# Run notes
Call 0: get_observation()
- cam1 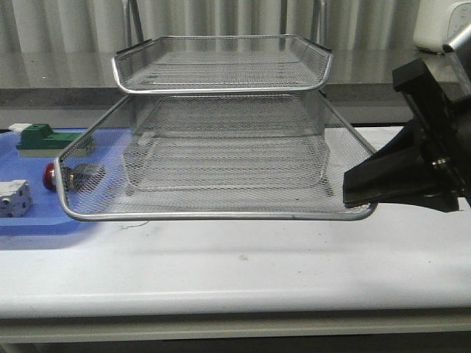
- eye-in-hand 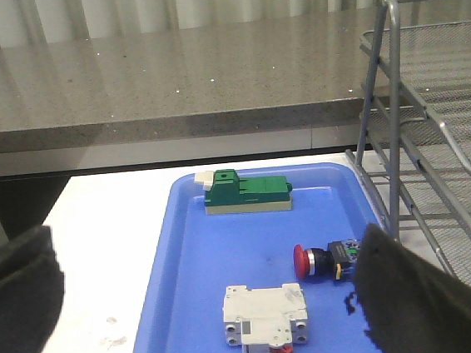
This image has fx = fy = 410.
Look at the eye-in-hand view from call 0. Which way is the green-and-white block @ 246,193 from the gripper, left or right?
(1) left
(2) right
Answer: (2) right
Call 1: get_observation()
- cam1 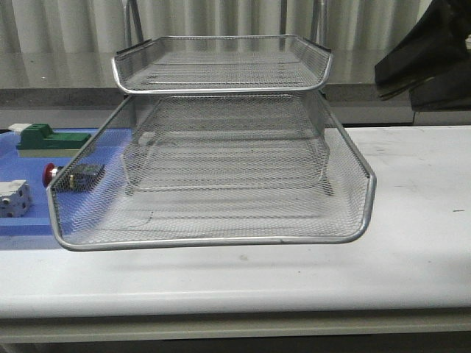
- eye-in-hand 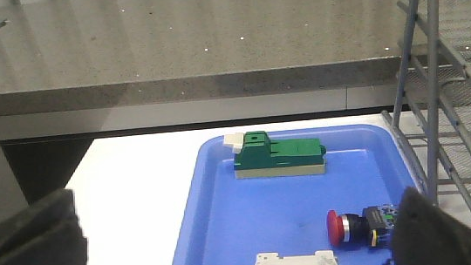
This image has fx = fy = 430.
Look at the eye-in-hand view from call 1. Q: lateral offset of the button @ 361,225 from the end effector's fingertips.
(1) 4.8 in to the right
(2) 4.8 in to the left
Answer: (1) 4.8 in to the right
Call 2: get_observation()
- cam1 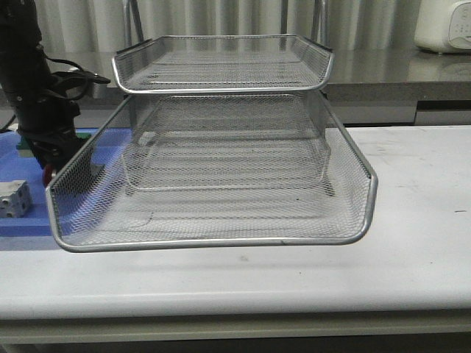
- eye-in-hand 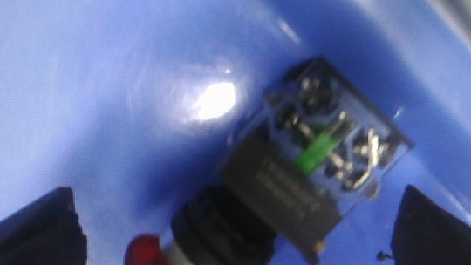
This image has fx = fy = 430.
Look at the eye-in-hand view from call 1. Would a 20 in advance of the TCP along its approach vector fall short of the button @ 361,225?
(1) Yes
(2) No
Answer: (2) No
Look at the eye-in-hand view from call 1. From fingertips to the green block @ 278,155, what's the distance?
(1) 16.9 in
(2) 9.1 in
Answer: (1) 16.9 in
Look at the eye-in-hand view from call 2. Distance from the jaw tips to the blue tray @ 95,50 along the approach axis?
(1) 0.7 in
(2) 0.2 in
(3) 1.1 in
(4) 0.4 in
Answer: (3) 1.1 in
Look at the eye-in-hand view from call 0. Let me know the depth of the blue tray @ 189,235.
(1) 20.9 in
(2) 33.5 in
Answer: (1) 20.9 in
